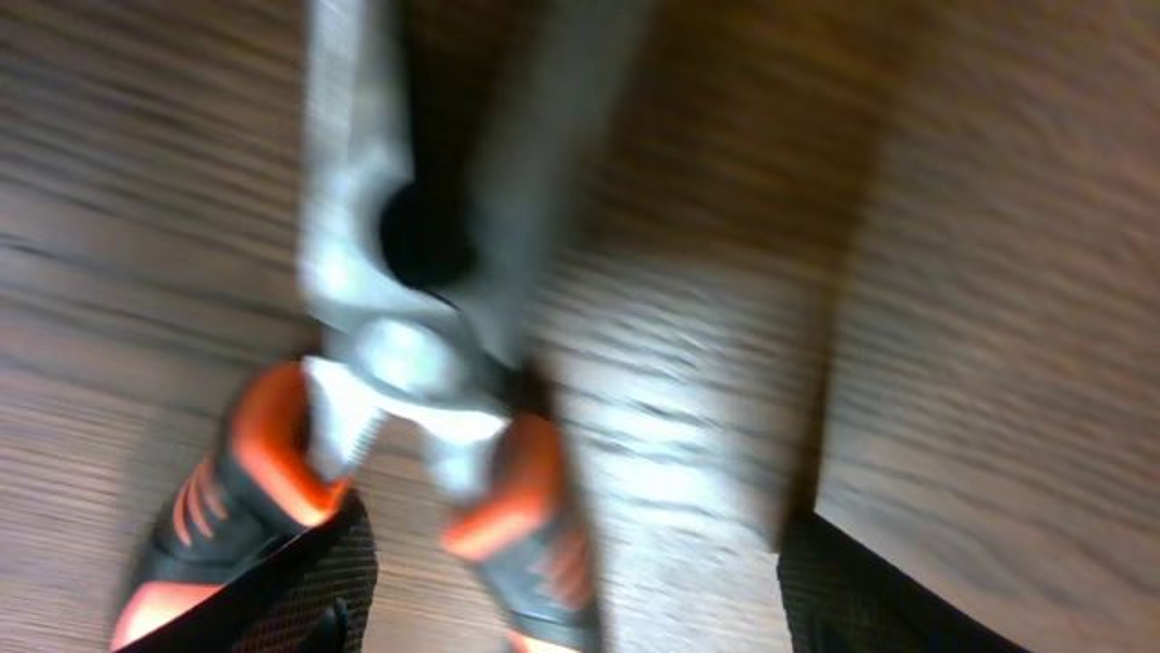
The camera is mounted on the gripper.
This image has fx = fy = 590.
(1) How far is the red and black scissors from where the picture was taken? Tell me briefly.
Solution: Roughly 65 mm from the viewpoint.
